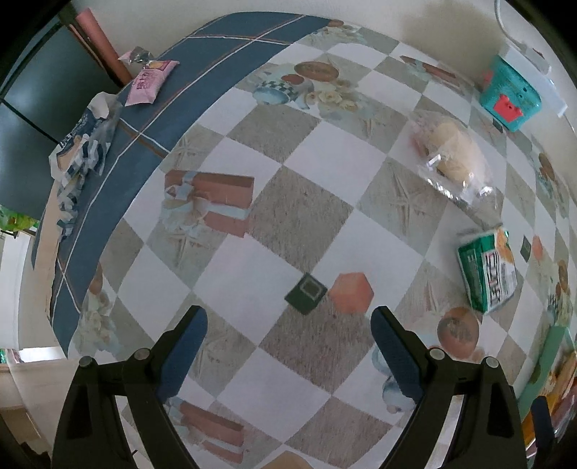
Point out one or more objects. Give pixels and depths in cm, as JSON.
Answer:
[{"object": "pink packet", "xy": [149, 81], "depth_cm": 18.6}]

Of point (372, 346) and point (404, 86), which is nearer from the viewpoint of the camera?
point (372, 346)

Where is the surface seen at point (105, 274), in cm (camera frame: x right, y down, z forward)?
(-18.2, 2.7, 16.5)

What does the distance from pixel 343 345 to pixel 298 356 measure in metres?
0.032

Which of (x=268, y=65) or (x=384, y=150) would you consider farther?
(x=268, y=65)

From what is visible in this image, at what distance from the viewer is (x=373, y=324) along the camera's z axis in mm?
103

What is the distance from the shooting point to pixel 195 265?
157 millimetres

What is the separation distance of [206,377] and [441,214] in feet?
0.736

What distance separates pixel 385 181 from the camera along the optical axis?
0.155 metres

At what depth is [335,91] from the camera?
178mm

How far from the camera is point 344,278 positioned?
14.5cm

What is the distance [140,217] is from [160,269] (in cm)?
5.8

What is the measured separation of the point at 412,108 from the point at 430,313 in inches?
7.73

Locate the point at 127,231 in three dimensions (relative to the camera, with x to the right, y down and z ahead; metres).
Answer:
(-0.153, -0.016, 0.170)

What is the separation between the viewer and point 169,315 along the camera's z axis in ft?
0.497

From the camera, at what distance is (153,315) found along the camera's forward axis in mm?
153

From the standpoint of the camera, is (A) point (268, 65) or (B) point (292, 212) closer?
(B) point (292, 212)

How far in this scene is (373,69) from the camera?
18.3cm
